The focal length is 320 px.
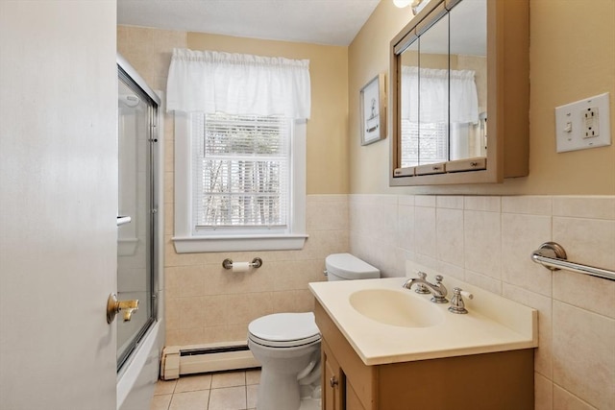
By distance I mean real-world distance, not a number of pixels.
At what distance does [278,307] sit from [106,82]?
1952mm

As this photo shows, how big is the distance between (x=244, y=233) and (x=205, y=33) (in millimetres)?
1454

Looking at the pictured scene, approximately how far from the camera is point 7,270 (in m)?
0.43

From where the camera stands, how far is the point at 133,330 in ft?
5.95

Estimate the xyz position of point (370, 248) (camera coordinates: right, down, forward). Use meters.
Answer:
(0.40, 0.28, 2.09)

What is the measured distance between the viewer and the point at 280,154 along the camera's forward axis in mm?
2447

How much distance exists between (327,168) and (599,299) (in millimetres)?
1879

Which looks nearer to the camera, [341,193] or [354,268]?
[354,268]

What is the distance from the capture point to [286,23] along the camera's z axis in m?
2.17

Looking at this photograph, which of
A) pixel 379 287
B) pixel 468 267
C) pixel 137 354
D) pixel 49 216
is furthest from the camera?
pixel 137 354

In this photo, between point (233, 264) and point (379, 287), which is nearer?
point (379, 287)

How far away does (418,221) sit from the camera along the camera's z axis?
153 cm

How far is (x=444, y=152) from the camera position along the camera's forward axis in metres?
1.23

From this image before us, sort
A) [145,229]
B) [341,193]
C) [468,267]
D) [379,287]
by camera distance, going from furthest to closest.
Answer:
[341,193] > [145,229] > [379,287] > [468,267]

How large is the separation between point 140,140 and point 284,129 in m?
0.99

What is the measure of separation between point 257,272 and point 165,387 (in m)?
0.91

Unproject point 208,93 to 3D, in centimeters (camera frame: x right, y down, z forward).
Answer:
(-68, -77, 223)

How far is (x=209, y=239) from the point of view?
228 cm

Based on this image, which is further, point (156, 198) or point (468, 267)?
point (156, 198)

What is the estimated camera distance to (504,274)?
3.39 feet

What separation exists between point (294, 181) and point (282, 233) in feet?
1.32

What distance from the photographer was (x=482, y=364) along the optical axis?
0.89 meters

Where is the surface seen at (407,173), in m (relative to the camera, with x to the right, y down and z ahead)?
(0.44, -0.14, 1.41)
